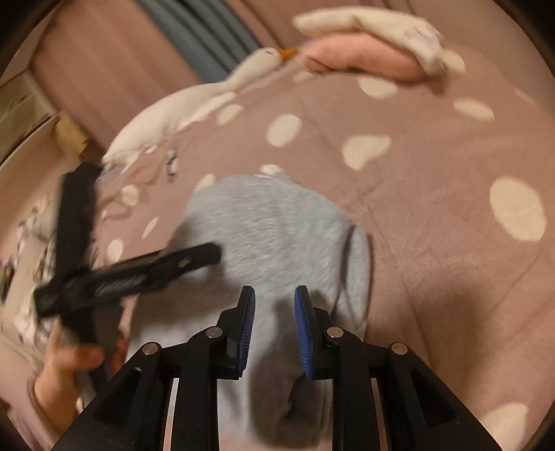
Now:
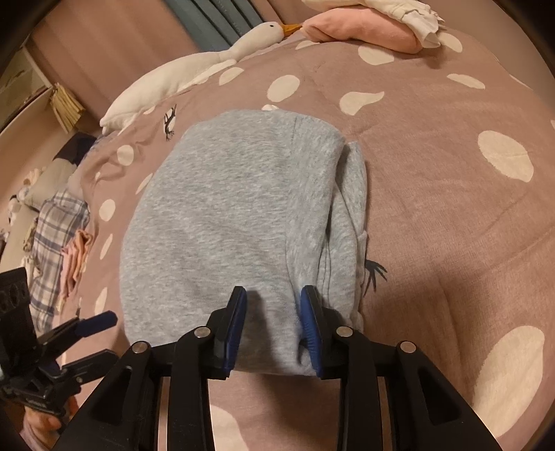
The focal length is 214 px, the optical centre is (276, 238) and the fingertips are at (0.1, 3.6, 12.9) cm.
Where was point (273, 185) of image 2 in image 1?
[279, 270]
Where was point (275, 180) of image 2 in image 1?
[281, 264]
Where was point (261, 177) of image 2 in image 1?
[266, 260]
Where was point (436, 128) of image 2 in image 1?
[447, 185]
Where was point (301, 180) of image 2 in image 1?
[308, 267]
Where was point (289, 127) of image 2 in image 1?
[293, 202]
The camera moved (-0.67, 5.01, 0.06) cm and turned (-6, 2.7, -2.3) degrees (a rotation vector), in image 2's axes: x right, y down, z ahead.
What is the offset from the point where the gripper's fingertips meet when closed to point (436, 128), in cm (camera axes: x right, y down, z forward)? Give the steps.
Same point in image 1: (447, 185)
Lens distortion: too large to triangulate
Estimated depth ≈ 14.5 cm
Right of the camera ≈ 15.6 cm
Down from the camera ≈ -10.7 cm
Offset = (right, down, depth) - fingertips = (15.6, -10.7, 14.5) - (0.1, 3.6, 12.9) = (15.5, -14.3, 1.6) cm
Between the fingers? no
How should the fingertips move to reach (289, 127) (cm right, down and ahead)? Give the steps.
Same point in image 1: (293, 202)
Lens distortion: too large to triangulate
Estimated depth ≈ 15.1 cm
Right of the camera ≈ 1.0 cm
Down from the camera ≈ -8.7 cm
Offset = (right, down, depth) - fingertips = (1.0, -8.7, 15.1) - (0.1, 3.6, 12.9) = (0.9, -12.3, 2.2) cm
Between the fingers? no
